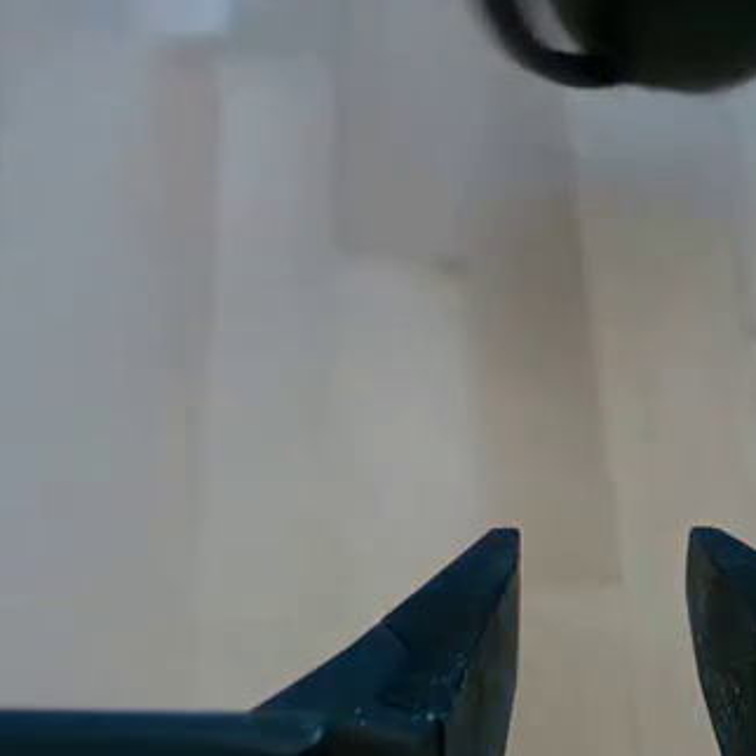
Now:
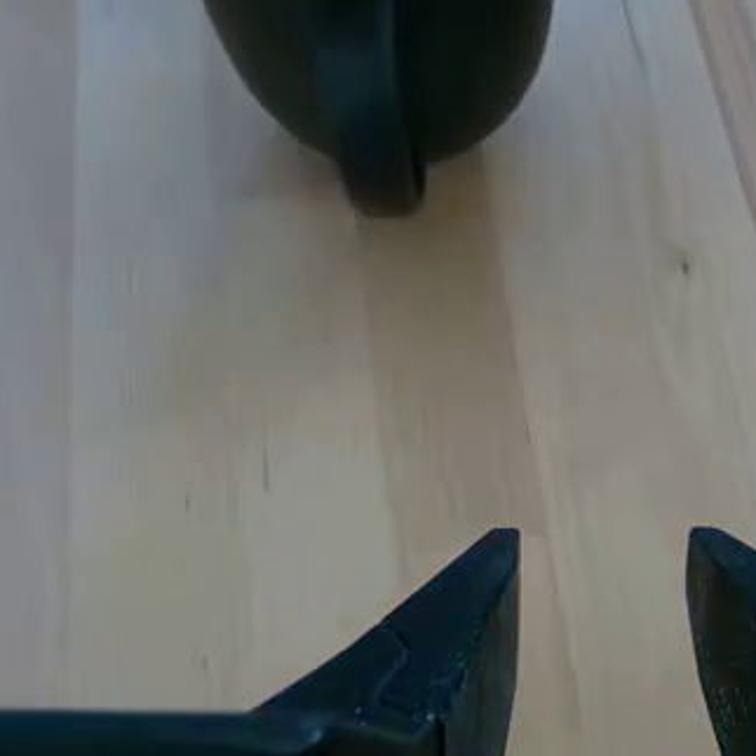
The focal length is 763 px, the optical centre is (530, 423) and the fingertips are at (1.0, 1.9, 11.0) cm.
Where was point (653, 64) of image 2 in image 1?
[745, 154]
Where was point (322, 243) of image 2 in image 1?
[431, 298]
